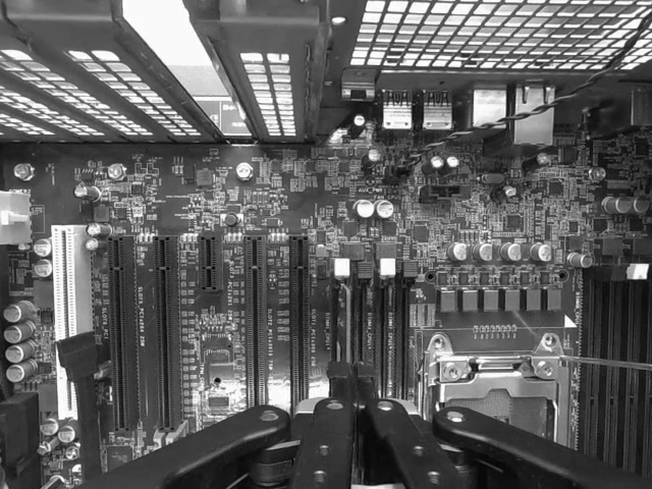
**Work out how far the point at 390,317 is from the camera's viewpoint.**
approx. 190 mm

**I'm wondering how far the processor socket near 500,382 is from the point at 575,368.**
approx. 43 mm

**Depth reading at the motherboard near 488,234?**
approx. 193 mm

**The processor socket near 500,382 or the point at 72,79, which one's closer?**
the point at 72,79

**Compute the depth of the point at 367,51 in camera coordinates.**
approx. 138 mm

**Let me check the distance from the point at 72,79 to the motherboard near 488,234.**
approx. 175 mm

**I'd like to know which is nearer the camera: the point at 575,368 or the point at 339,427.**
the point at 339,427

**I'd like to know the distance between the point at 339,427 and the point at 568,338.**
approx. 157 mm

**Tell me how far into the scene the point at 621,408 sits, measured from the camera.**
approx. 199 mm

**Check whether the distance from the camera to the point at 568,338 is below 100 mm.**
no

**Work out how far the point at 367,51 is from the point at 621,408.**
approx. 209 mm

